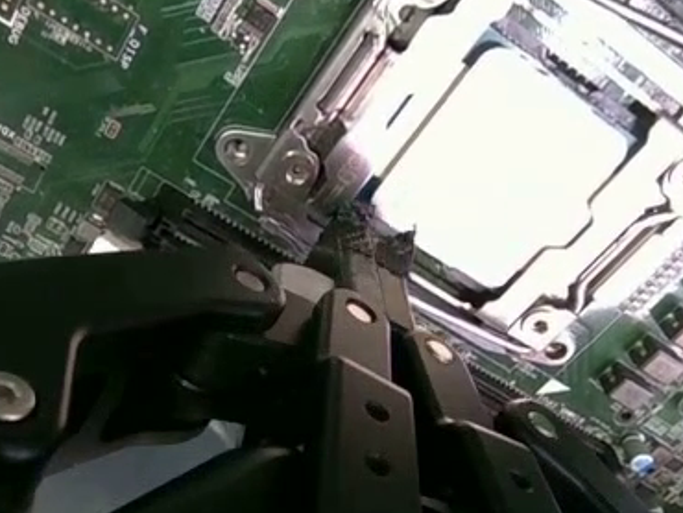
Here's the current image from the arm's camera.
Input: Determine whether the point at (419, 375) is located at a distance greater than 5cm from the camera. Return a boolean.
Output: true
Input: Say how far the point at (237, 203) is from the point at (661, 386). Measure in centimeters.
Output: 11.8cm
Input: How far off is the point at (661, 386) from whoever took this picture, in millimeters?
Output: 190mm
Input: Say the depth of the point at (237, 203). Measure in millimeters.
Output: 167mm
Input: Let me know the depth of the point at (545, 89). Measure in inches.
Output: 5.8in
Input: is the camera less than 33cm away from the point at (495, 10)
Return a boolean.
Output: true
